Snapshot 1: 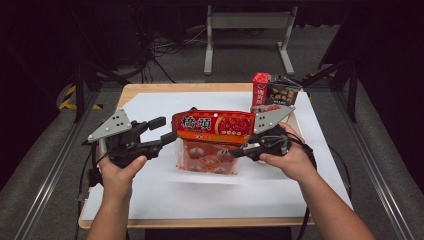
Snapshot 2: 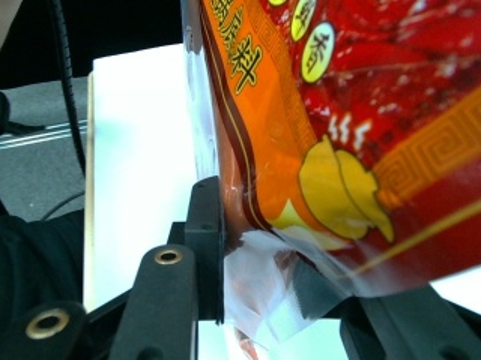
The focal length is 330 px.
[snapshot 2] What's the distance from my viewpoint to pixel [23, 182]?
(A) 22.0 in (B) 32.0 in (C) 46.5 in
(C) 46.5 in

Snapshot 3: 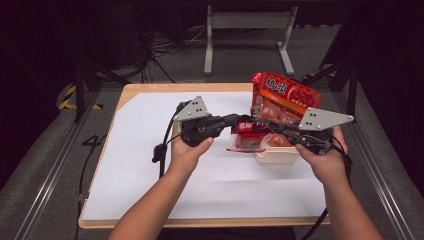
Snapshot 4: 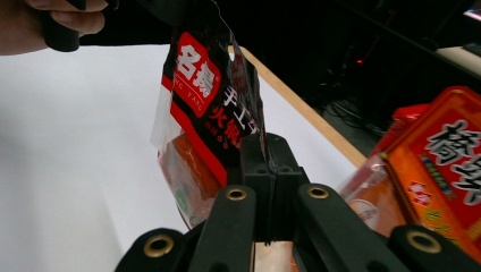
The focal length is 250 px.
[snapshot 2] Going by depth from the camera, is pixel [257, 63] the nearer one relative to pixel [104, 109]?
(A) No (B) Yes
(B) Yes

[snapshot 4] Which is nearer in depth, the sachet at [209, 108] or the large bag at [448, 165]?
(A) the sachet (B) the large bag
(A) the sachet

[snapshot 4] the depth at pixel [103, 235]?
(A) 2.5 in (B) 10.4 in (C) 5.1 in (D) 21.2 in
(B) 10.4 in

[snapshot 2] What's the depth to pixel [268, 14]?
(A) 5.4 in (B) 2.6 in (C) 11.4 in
(B) 2.6 in

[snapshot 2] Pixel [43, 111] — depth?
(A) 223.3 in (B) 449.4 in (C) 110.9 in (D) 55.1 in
(D) 55.1 in

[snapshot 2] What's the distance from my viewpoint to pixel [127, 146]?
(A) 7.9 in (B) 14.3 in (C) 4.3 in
(B) 14.3 in

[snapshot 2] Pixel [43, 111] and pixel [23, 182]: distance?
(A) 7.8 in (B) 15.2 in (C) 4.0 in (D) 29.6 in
(B) 15.2 in

